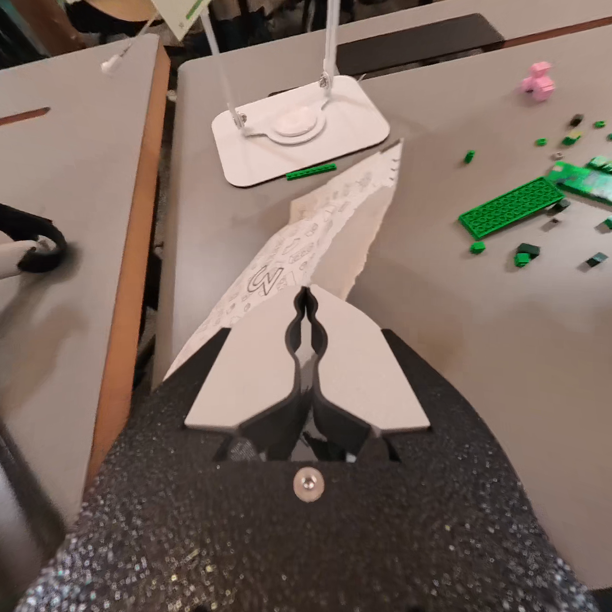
In the real scene, pixel (465, 273) and pixel (105, 115) are separated by 49.4 centimeters, point to point.
Pixel (388, 423) lies at roughly 6.5 centimeters from the camera.
Looking at pixel (57, 53) and pixel (514, 228), what sits nearer the lens is pixel (514, 228).
